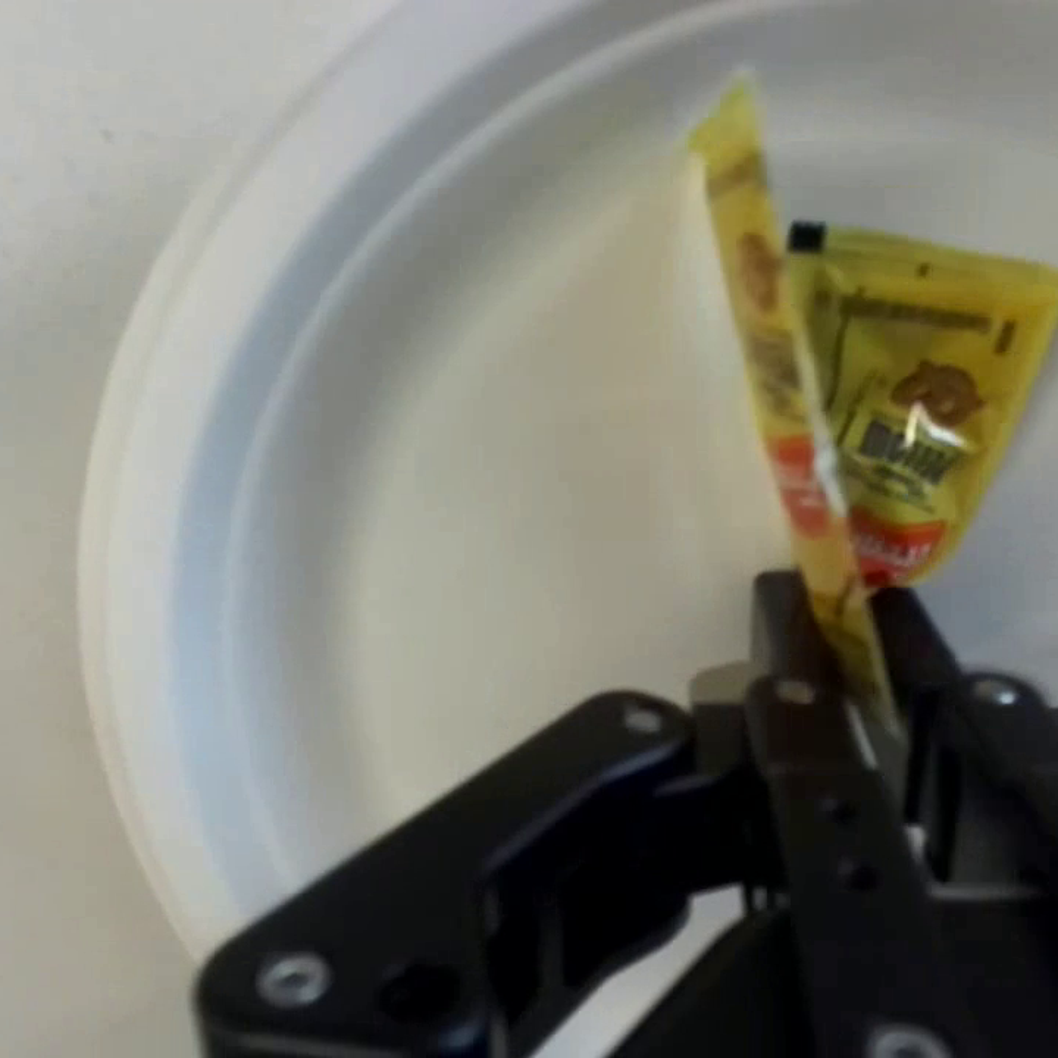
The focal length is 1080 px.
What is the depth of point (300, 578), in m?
0.165
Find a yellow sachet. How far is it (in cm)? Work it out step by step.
Position in the image: (726, 137)
Edge pixels: (718, 103), (854, 697)
Apparent size = √((854 − 718)² + (697 − 103)²) = 609 px
Real size ≈ 8.4 cm
Depth = focal length × real size ÷ apparent size = 1080 × 8.4 ÷ 609 = 14.9 cm
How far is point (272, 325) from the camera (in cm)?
15.0
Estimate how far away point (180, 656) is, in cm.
16.1
